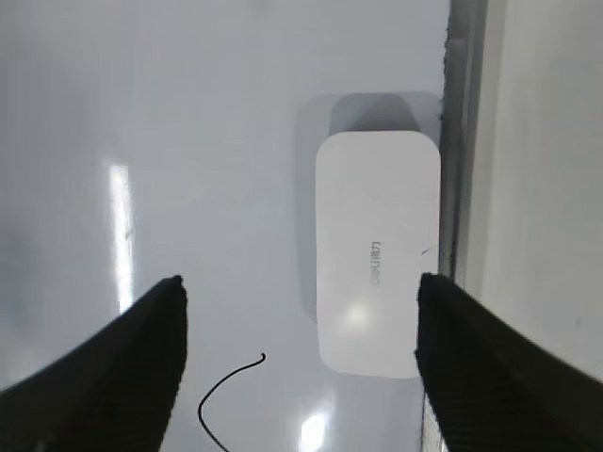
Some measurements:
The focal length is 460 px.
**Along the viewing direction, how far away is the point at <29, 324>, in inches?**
Approximately 12.3in.

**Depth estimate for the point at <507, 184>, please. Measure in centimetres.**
Estimated at 24.3cm.

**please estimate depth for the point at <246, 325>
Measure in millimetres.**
Depth: 282mm.

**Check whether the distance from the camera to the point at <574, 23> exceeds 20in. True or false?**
false

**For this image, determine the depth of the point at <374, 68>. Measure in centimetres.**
It's about 23.8cm away.

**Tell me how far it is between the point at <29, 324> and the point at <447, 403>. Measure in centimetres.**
Looks like 30.5cm.

